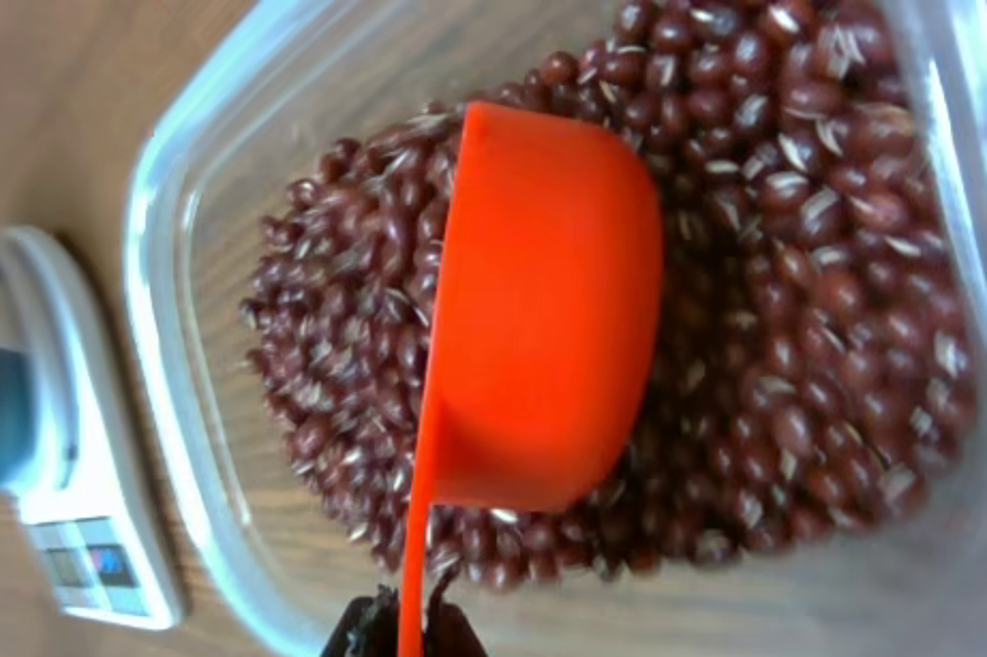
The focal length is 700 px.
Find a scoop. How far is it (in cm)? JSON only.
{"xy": [549, 279], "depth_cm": 9.4}
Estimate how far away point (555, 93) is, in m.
0.124
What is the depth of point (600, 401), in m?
0.097
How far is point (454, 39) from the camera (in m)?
0.174
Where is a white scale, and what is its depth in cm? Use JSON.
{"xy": [88, 512], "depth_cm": 35.2}
